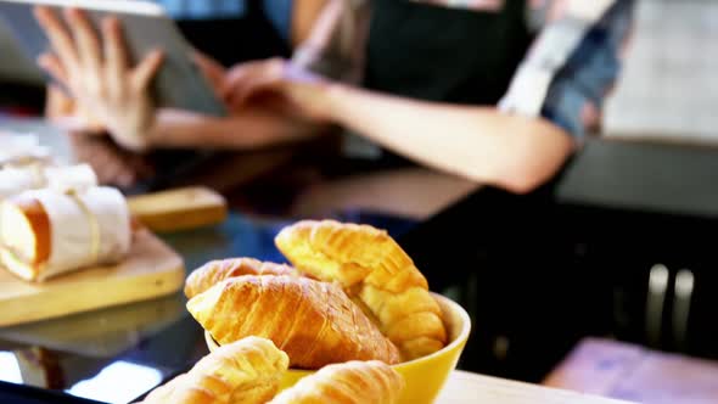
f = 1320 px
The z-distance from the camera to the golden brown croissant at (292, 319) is 0.804 meters.
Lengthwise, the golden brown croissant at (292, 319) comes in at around 0.130 meters.
